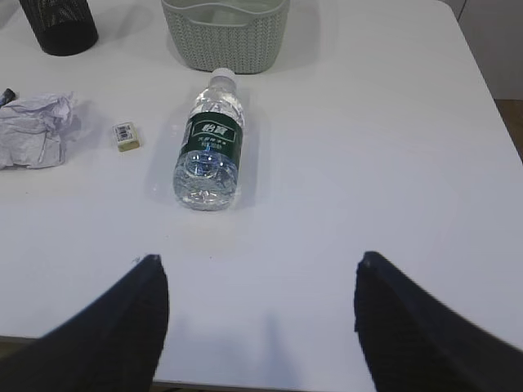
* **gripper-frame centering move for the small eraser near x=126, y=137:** 14cm left; 7cm down
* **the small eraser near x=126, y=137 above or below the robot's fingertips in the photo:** above
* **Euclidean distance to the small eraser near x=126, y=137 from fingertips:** 36cm
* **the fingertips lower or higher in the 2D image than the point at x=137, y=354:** higher
